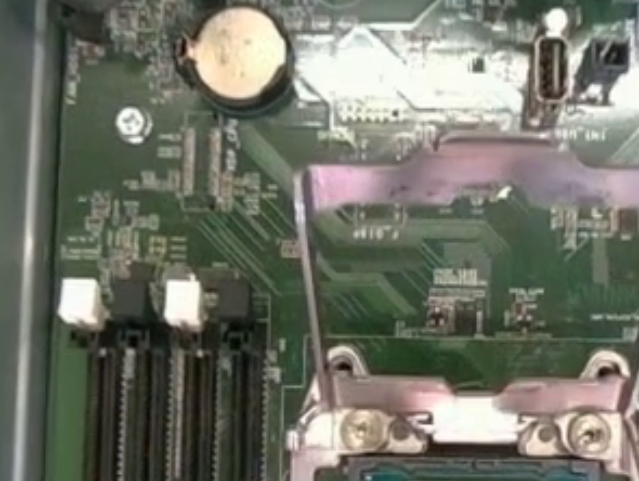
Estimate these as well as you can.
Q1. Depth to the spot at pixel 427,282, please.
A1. Approximately 181 mm.

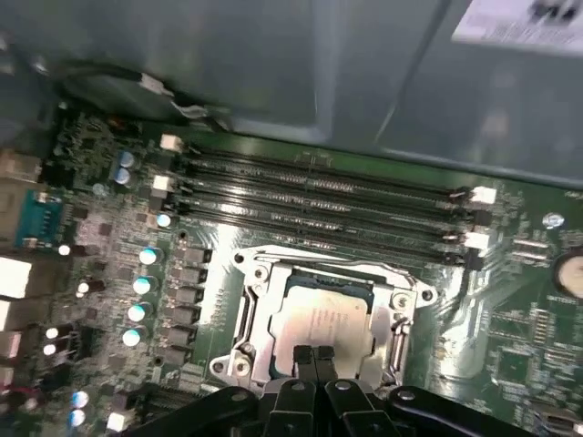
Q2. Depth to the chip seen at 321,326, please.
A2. Approximately 171 mm.

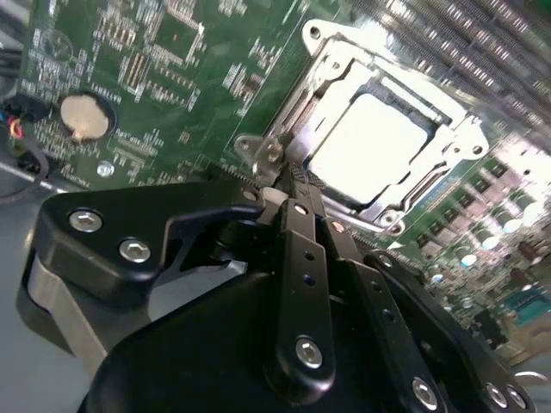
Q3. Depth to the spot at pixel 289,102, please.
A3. Approximately 144 mm.

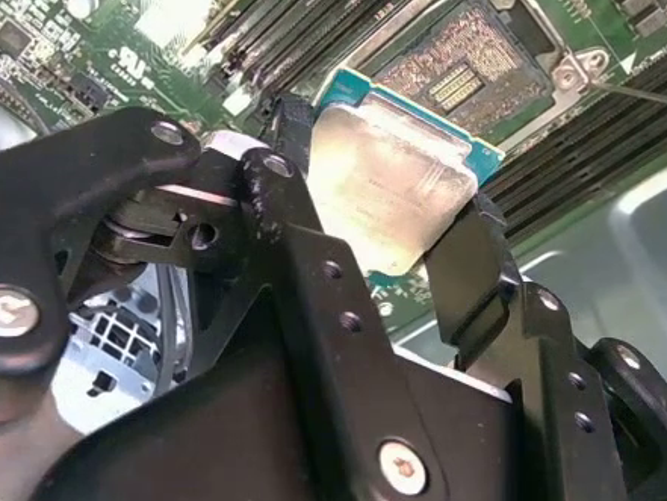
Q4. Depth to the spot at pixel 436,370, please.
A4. Approximately 91 mm.

